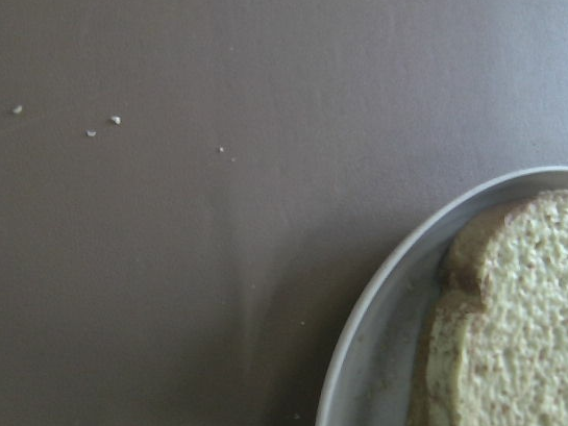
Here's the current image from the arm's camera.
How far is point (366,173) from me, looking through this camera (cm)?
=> 18.4
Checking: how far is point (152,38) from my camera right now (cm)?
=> 16.1
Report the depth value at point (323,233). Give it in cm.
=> 17.6
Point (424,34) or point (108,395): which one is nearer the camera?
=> point (108,395)
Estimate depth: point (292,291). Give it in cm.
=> 17.0
